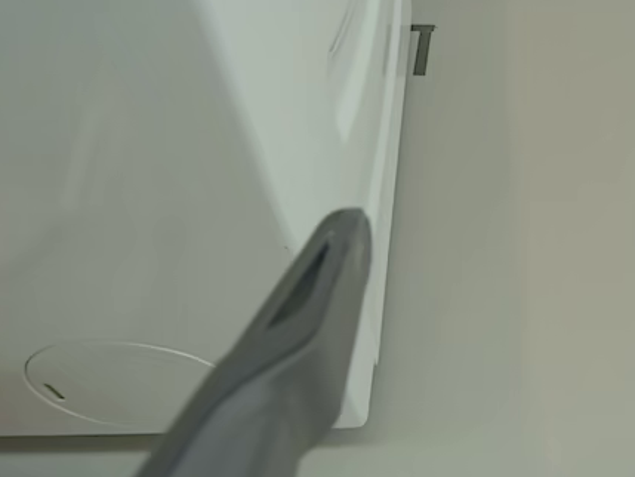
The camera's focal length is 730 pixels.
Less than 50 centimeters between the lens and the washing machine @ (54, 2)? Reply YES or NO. YES
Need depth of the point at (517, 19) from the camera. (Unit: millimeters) 712 millimeters
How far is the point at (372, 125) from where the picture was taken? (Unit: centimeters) 48 centimeters
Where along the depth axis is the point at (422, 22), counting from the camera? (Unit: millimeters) 728 millimeters
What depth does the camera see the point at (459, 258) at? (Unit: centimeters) 53 centimeters
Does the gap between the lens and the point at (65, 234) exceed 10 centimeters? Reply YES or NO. YES
